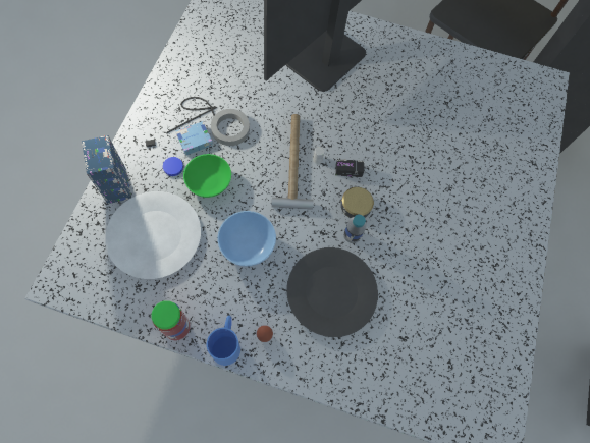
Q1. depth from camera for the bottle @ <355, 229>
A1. Around 4.0 ft.

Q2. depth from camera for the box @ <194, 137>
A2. Around 4.4 ft.

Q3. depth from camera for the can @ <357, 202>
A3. Around 4.3 ft.

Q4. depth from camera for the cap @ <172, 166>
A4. Around 4.4 ft.

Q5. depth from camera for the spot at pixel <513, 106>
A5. Around 4.9 ft.

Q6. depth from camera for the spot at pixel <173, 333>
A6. Around 3.5 ft.

